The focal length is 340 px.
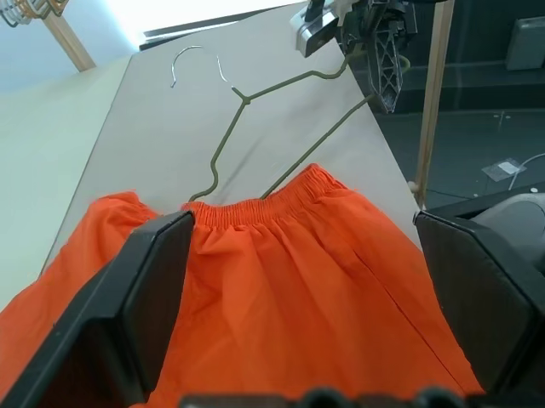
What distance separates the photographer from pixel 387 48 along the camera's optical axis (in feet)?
1.021

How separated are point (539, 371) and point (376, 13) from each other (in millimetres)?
312

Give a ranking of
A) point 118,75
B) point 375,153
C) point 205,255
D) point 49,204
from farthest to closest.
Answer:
1. point 118,75
2. point 49,204
3. point 375,153
4. point 205,255

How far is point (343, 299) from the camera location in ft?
0.713

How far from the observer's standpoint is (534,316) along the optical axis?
6.0 centimetres

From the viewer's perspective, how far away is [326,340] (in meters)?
0.204

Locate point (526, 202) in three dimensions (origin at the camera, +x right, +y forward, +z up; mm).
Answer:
(285, 370, 1)

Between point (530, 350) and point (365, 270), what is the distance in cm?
16.7

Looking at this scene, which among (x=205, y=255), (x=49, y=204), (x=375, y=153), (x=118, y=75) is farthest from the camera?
(x=118, y=75)

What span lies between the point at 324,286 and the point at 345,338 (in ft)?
0.116

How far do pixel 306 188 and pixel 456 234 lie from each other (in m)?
0.212

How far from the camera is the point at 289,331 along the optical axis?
215 millimetres

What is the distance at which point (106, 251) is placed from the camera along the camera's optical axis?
0.903ft

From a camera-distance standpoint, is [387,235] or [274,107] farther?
[274,107]

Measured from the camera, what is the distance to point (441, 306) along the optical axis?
3.60 inches

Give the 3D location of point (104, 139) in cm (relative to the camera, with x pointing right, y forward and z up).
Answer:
(-24.7, 49.9, 9.5)

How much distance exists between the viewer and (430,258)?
99 mm

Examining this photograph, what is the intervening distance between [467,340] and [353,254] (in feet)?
0.519

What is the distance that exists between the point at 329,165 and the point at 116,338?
30.3 centimetres

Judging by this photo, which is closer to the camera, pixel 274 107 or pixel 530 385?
pixel 530 385

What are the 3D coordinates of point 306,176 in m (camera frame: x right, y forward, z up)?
(0.031, 0.301, 0.024)

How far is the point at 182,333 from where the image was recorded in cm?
24.6

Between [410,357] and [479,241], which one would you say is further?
[410,357]
